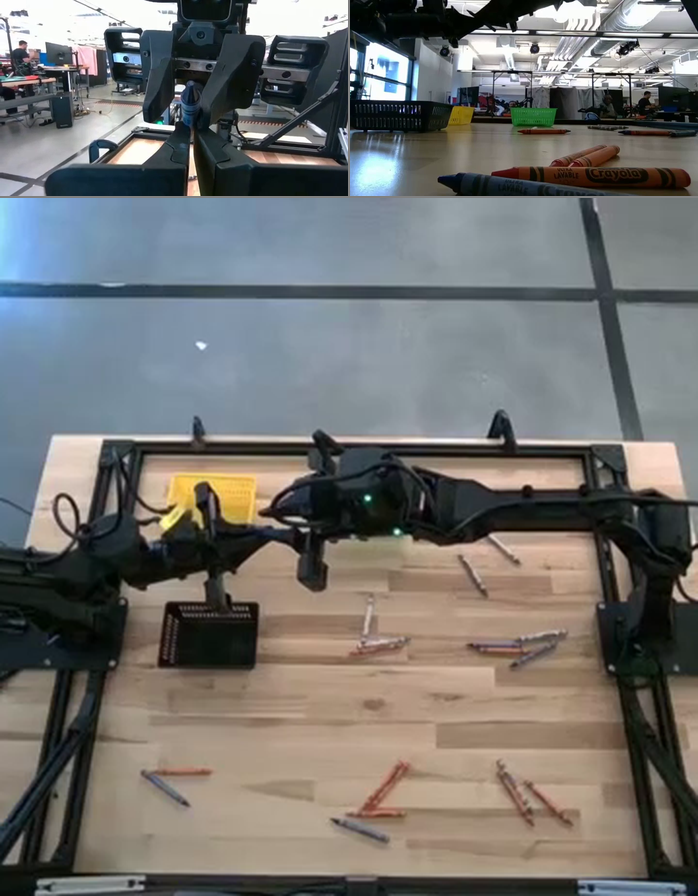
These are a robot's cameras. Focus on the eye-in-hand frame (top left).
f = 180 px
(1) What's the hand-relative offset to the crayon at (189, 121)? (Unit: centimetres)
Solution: 0.3 centimetres left, 1.3 centimetres up and 1.2 centimetres back to reach the crayon at (189, 121).
